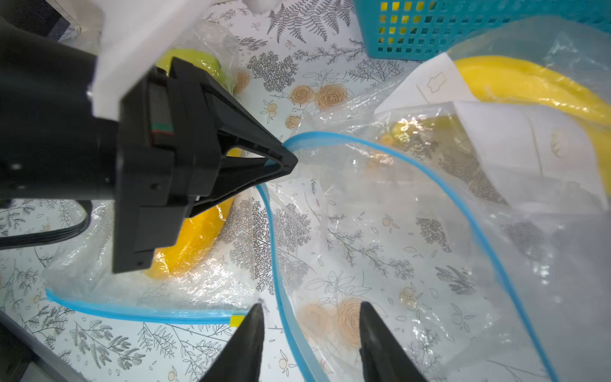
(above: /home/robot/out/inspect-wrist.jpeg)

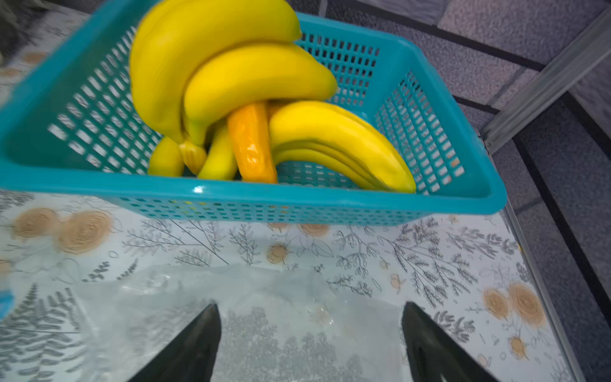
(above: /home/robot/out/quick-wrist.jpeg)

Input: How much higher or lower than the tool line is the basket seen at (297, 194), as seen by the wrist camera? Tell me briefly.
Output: You need 2.6 cm up.
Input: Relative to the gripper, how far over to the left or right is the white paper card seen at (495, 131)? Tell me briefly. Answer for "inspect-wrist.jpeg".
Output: 9.5 cm to the right.
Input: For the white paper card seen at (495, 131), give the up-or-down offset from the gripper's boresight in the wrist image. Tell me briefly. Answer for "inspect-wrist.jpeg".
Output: Go 6.5 cm up.
